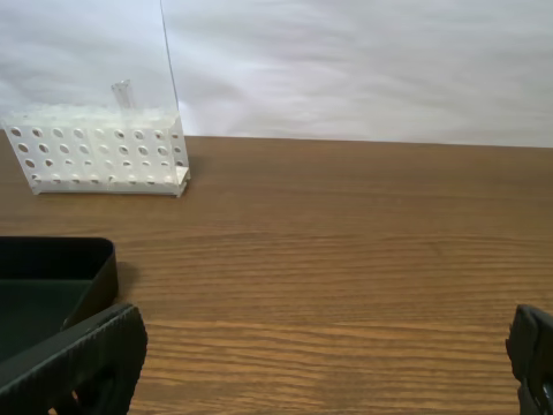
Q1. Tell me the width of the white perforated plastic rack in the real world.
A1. 0.100 m

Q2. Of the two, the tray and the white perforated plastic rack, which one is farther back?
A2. the white perforated plastic rack

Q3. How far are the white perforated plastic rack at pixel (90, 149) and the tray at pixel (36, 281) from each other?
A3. 0.165 m

